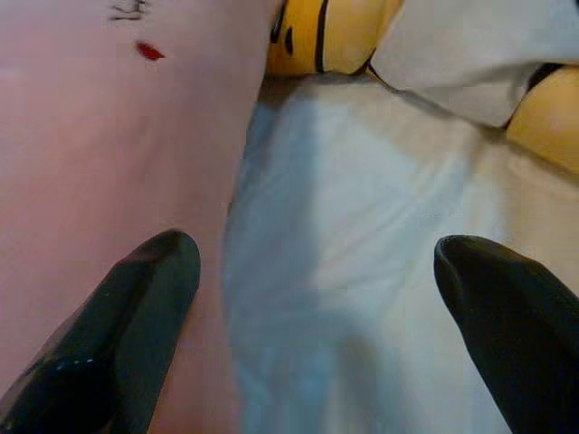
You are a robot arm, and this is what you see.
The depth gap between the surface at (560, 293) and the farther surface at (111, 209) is 4.7 centimeters.
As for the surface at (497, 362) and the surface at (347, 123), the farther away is the surface at (347, 123).
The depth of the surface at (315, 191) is 22.2 centimeters.
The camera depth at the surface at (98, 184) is 11.5 centimeters.
